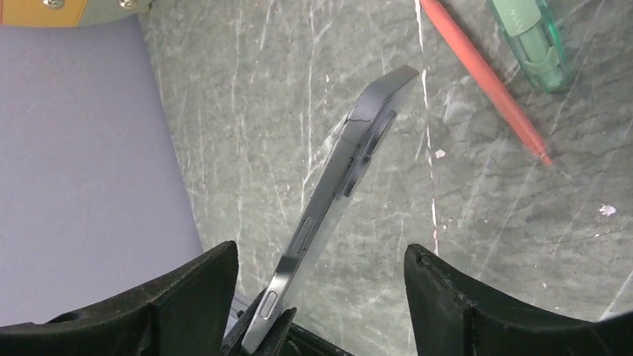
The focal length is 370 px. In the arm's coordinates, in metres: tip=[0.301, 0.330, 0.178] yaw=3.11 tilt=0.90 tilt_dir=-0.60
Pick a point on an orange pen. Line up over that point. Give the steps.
Orange pen: pixel (457, 40)
Spot straight below the gripper: (321, 248)
Gap right in the image ≈ -0.037 m (measured in the arm's xy plane; from this camera angle, the point appears right of the landing spot)
Gap up in the image ≈ 0.075 m
Image right, in the arm's axes = (cos(yaw), sin(yaw)) = (cos(3.11), sin(3.11)) = (-1.000, 0.032)
Image up, in the arm's axes = (-sin(yaw), cos(yaw)) = (-0.032, -1.000)
Move = gap right × image right + gap up × image up = -0.037 × (-1.000, 0.032) + 0.075 × (-0.032, -1.000) = (0.035, -0.076) m
Target = tip + move = (0.301, 0.330) + (0.035, -0.076) = (0.336, 0.254) m
Distance to move = √(0.035² + (-0.076)²) = 0.084 m
Lined up already (within 0.02 m)? 0.084 ≥ 0.02, so no
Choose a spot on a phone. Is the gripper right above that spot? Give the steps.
Phone: pixel (382, 98)
Spot straight below the gripper: (321, 248)
Gap right in the image ≈ 0.023 m
Gap up in the image ≈ 0.062 m
Image right, in the arm's axes = (cos(yaw), sin(yaw)) = (cos(3.11), sin(3.11)) = (-1.000, 0.032)
Image up, in the arm's axes = (-sin(yaw), cos(yaw)) = (-0.032, -1.000)
Move = gap right × image right + gap up × image up = 0.023 × (-1.000, 0.032) + 0.062 × (-0.032, -1.000) = (-0.025, -0.061) m
Target = tip + move = (0.301, 0.330) + (-0.025, -0.061) = (0.276, 0.269) m
Distance to move = √((-0.025)² + (-0.061)²) = 0.066 m
Lined up (within 0.02 m)? 0.066 ≥ 0.02, so no
